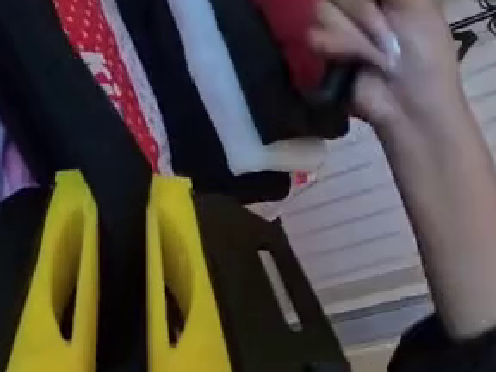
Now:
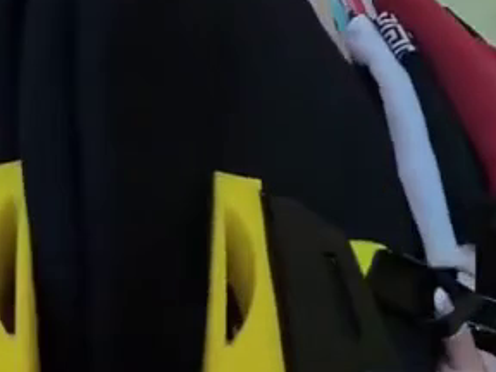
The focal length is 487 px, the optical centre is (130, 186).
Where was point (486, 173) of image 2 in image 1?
[286, 55]
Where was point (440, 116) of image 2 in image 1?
out of view
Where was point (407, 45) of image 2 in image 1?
out of view
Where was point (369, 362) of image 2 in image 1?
on the gripper
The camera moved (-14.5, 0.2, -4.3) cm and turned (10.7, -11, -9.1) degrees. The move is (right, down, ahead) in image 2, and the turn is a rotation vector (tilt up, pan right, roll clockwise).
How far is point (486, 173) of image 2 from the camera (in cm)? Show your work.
Same point in image 1: (286, 55)
Lens distortion: too large to triangulate
Depth by eye: about 42.8 cm
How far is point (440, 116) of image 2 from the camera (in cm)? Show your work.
Same point in image 1: out of view, so can't triangulate
Depth by eye: about 46.9 cm
